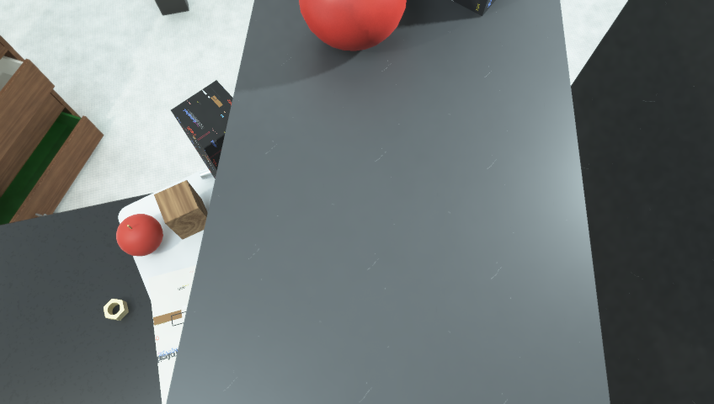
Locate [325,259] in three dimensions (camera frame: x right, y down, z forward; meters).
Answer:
(-0.019, 0.035, 0.283)

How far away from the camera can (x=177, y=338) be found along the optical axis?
2.009 feet

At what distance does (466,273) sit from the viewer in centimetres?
27.9

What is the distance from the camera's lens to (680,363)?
635mm

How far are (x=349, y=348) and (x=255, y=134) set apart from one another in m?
0.15

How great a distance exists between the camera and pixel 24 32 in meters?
1.94

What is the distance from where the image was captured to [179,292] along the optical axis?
636 millimetres

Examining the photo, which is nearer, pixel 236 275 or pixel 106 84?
pixel 236 275

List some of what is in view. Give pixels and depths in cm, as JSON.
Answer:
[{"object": "nut", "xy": [110, 307], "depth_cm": 64.2}, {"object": "block", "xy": [182, 209], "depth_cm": 63.0}]

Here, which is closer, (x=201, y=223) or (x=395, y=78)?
(x=395, y=78)

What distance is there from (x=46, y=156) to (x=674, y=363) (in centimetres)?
191.4

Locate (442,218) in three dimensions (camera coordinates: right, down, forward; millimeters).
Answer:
(54, 10, 293)

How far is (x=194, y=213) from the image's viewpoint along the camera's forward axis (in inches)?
25.15

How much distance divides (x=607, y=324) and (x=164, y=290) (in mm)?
706

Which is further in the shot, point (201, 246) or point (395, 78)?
point (395, 78)

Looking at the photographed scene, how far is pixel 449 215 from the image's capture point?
294mm

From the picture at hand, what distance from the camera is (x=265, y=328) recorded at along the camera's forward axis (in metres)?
0.27

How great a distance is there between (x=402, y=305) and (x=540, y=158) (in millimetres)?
135
